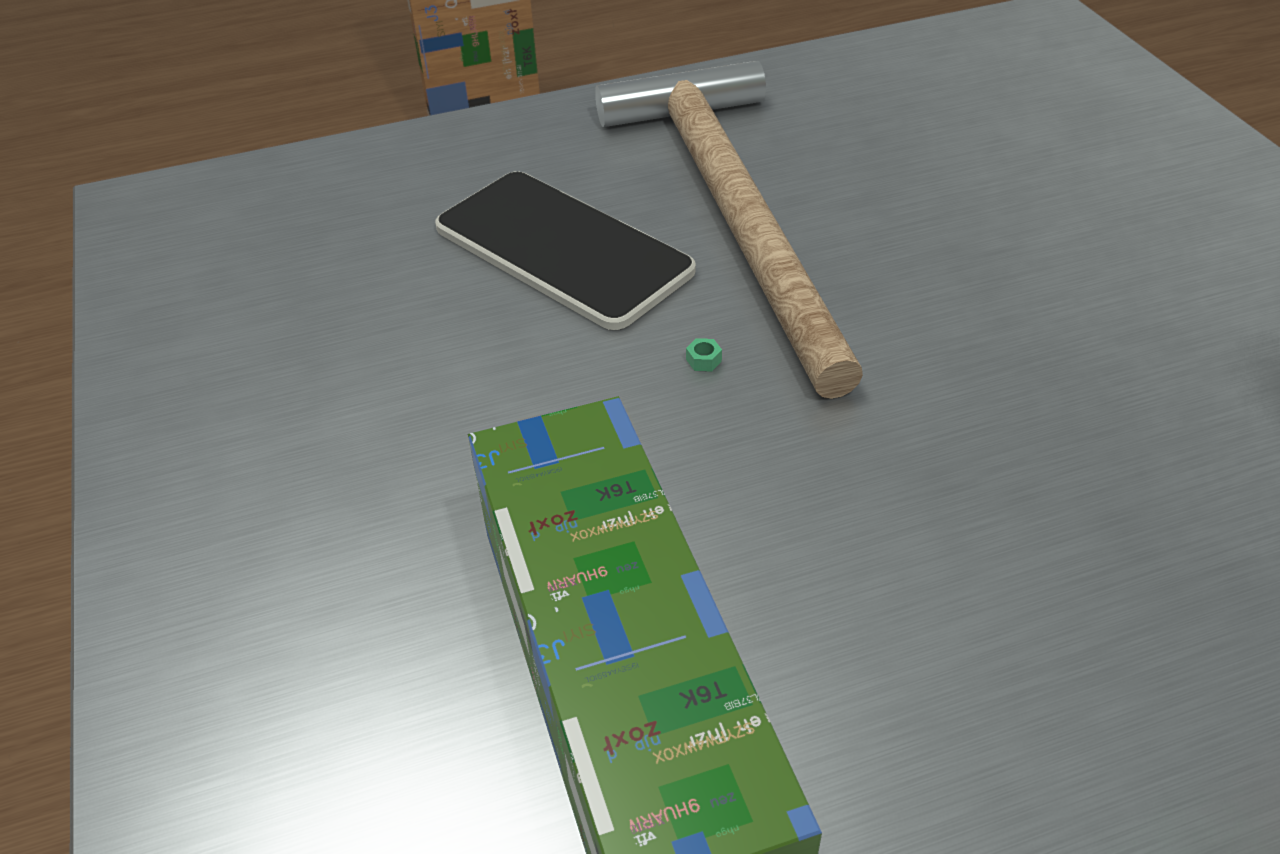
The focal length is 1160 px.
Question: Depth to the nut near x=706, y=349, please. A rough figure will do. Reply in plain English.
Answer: Around 60 cm.

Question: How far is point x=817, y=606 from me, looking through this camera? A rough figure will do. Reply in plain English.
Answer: Roughly 49 cm from the viewpoint.

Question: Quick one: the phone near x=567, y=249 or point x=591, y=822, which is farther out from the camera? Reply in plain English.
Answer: I think the phone near x=567, y=249.

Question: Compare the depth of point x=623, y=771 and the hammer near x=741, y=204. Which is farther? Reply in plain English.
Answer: The hammer near x=741, y=204 is deeper.

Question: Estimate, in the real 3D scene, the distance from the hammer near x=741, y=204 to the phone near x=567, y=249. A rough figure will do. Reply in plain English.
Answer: I get 10 cm.

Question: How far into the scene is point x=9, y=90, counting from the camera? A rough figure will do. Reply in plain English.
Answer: It's roughly 253 cm from the lens.

